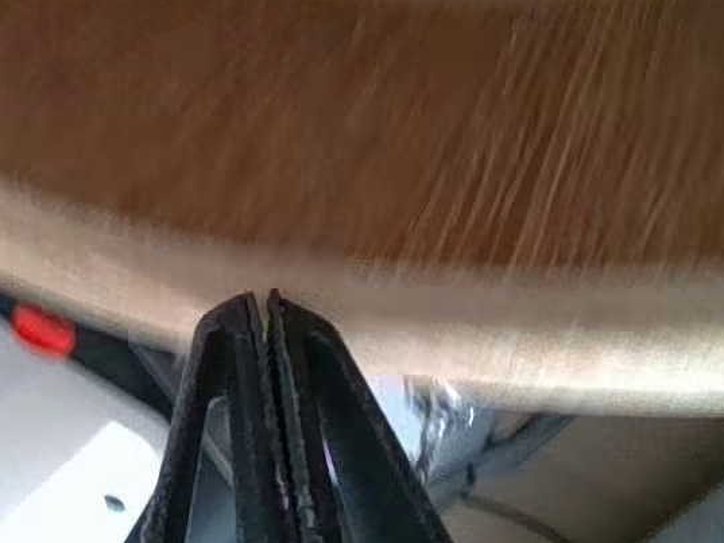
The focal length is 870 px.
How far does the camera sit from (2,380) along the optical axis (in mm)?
224

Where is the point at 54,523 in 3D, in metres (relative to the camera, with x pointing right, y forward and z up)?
(-0.075, 0.200, -0.062)

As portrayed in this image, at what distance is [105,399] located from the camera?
0.245m

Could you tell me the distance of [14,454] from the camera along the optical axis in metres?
0.199

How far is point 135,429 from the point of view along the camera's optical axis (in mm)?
246

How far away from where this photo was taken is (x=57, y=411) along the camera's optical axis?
0.739 ft

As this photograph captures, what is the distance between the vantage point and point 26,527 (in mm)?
181

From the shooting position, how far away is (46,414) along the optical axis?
22.2 cm

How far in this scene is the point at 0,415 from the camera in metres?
0.210

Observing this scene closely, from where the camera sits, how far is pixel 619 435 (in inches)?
33.98
